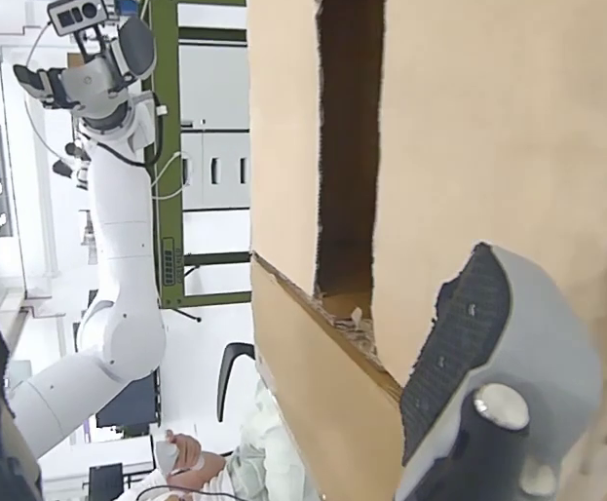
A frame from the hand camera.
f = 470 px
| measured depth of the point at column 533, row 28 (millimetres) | 138 |
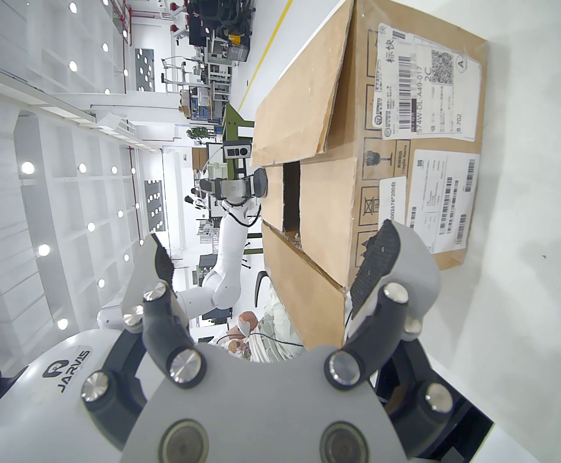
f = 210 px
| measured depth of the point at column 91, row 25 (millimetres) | 4088 |
